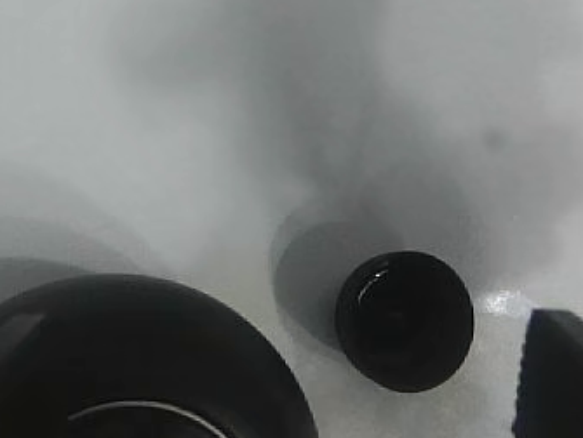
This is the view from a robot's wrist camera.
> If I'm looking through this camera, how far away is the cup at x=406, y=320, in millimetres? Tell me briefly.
Maybe 353mm.
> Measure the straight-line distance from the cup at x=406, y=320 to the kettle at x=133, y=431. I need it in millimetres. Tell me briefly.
They're about 141mm apart.
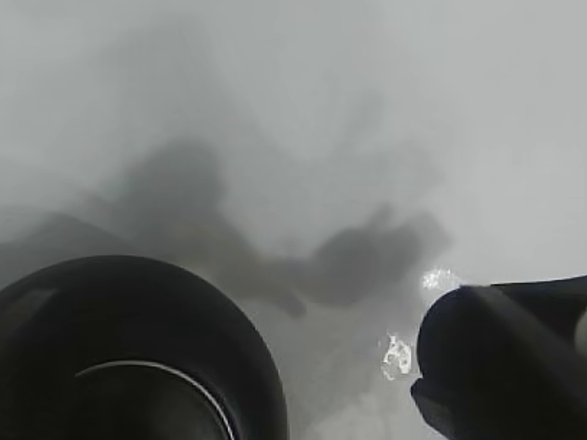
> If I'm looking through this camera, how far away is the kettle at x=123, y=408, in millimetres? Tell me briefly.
Maybe 243mm.
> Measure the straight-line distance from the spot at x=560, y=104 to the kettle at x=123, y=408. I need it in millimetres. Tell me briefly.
They're about 307mm apart.
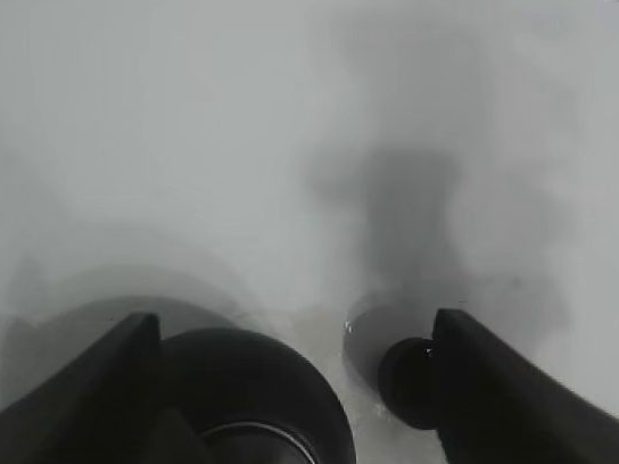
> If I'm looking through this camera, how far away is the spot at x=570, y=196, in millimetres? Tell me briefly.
Maybe 441mm.
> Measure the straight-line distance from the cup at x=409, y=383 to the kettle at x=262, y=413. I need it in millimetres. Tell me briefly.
They're about 134mm apart.
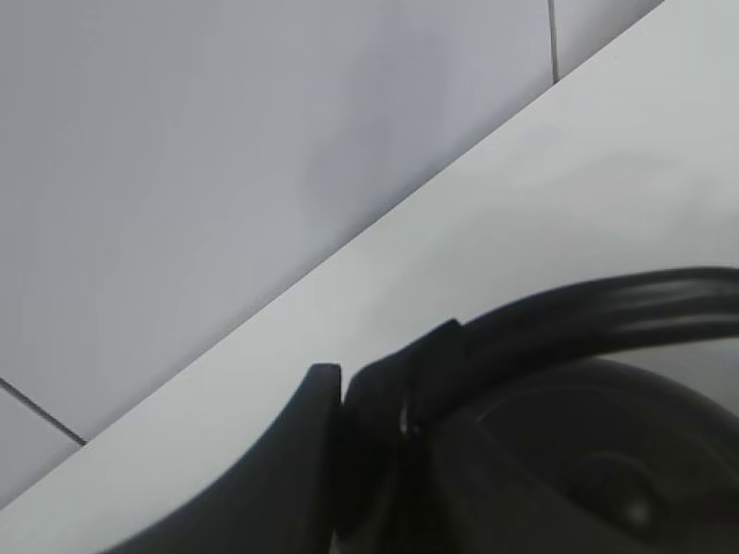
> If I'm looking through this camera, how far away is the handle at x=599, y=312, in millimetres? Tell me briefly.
Maybe 88mm.
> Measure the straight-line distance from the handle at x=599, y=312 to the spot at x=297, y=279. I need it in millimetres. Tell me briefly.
They're about 316mm apart.
